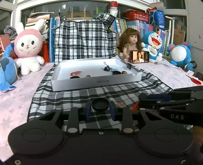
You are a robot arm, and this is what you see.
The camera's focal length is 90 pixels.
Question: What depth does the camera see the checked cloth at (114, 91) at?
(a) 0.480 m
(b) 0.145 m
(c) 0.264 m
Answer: (c)

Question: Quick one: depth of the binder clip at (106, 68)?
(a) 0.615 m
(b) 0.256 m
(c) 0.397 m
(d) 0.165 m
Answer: (c)

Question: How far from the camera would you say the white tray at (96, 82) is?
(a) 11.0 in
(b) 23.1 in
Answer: (a)

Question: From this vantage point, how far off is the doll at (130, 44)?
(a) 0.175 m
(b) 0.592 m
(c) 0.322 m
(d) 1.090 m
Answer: (b)

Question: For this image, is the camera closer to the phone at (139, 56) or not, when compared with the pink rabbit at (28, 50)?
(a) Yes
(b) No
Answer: (b)

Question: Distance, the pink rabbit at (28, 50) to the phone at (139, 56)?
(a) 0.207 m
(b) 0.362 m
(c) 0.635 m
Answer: (c)

